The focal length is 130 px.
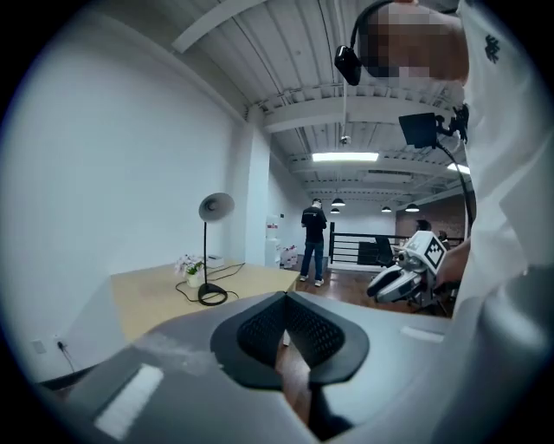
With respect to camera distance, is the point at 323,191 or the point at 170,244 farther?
the point at 323,191

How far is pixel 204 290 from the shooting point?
0.569m

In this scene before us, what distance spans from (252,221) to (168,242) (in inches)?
37.76

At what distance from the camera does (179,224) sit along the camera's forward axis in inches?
39.01

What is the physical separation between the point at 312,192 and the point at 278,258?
337.1 centimetres

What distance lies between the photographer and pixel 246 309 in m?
0.069

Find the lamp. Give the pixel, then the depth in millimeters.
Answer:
(205, 252), 625 millimeters

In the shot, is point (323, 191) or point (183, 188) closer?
point (183, 188)

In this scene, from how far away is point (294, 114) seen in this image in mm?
1556

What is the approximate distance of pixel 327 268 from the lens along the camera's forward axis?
3.068 meters

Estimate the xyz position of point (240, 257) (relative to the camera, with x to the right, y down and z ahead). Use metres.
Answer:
(-0.464, 0.419, 1.539)

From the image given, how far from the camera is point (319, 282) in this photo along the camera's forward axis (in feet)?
6.984

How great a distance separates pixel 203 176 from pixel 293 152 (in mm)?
2420

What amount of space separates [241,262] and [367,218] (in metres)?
4.713

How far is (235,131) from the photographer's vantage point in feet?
5.067

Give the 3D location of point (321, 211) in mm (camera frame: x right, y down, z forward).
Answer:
(716, -209, 2097)

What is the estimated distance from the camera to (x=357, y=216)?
4.323m

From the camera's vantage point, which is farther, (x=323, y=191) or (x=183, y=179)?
(x=323, y=191)
